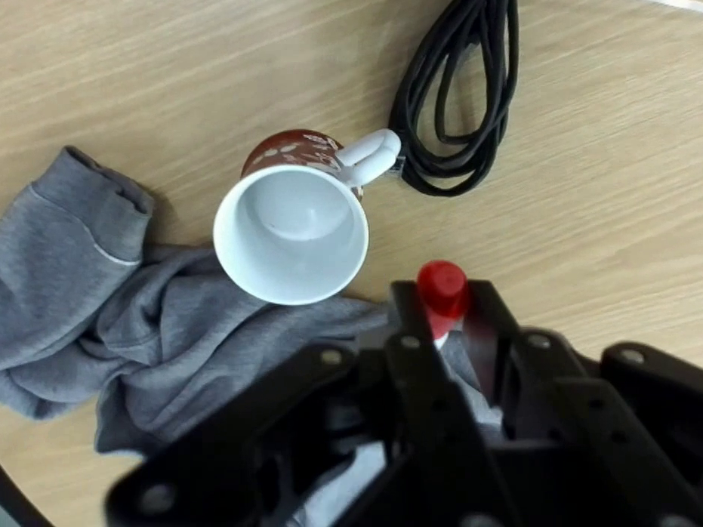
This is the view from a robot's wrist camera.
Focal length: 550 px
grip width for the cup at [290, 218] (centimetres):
8.3
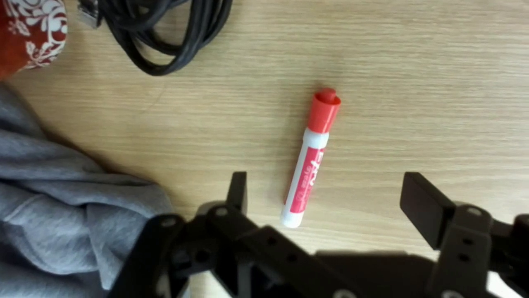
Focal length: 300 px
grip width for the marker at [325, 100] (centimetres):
1.7
